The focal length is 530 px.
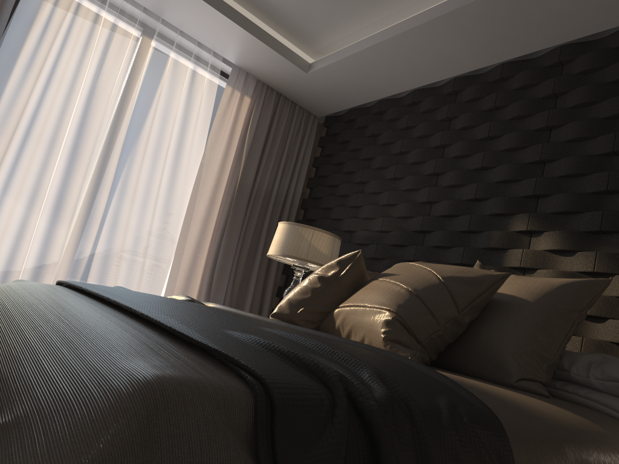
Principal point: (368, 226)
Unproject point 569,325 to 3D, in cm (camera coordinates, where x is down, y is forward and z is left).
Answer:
(35, 189, -71)

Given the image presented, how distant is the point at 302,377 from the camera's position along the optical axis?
84 cm

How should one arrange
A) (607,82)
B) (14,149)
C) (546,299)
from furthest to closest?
1. (14,149)
2. (607,82)
3. (546,299)

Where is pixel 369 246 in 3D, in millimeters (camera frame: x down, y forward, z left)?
(140, 3811, -7)

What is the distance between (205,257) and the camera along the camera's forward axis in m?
4.12

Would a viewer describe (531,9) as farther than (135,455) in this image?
Yes

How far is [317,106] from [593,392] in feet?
11.6

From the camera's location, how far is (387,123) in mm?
4119

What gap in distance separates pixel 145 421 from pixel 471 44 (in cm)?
304

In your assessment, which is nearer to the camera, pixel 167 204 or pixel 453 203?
pixel 453 203

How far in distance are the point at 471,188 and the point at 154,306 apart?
2278 millimetres

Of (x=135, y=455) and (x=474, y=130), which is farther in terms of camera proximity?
(x=474, y=130)

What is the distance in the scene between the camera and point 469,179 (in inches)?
128

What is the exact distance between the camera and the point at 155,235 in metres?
3.95

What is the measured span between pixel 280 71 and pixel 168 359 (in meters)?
3.72

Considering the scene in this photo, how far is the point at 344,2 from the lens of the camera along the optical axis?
3.42m

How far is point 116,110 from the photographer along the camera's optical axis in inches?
146

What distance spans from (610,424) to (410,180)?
231 cm

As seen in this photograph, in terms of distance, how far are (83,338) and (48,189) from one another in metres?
2.93

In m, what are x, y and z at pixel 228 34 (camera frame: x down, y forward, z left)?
(-1.39, 3.83, 1.01)

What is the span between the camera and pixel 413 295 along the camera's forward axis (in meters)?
1.87

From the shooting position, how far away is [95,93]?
3.54m

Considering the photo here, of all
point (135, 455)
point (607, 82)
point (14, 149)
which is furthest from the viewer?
point (14, 149)
